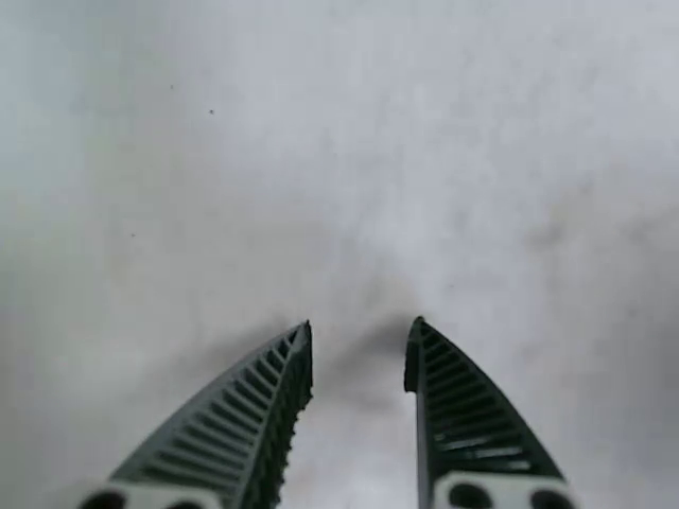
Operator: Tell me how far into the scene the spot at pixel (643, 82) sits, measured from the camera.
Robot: ~12.1 cm.
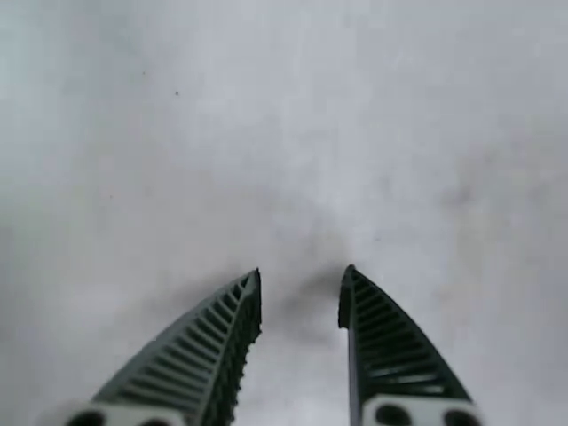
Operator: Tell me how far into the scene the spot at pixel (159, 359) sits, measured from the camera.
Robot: ~8.6 cm.
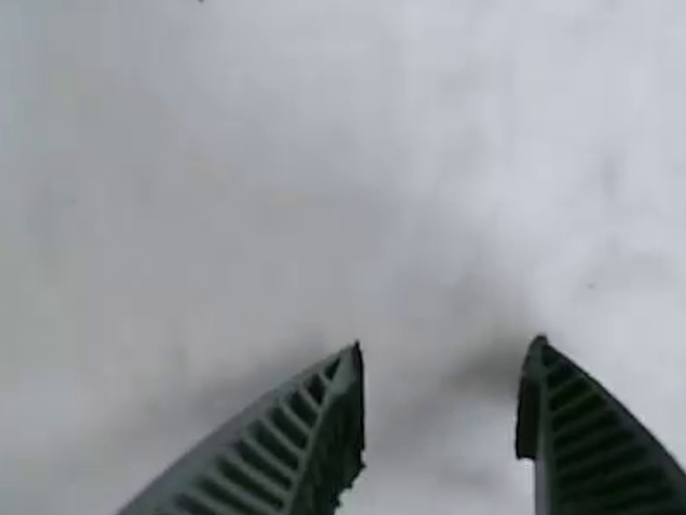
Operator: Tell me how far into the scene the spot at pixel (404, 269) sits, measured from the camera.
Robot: ~12.9 cm.
